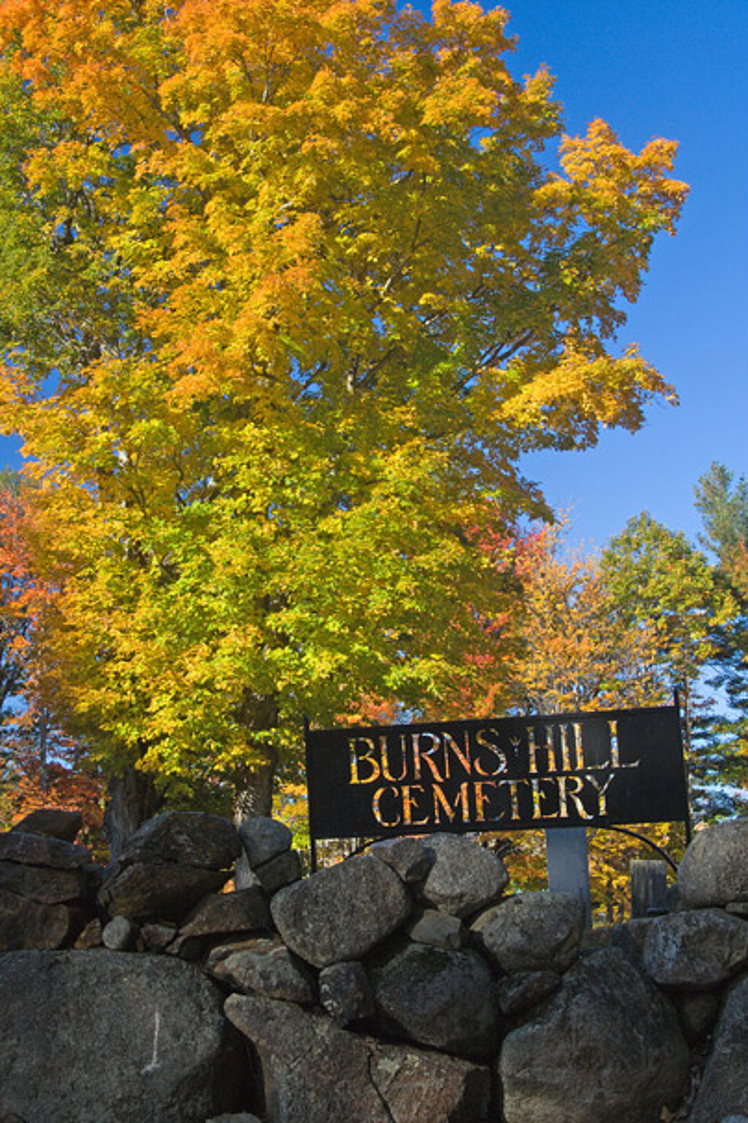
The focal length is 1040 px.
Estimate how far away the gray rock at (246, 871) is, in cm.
896.1
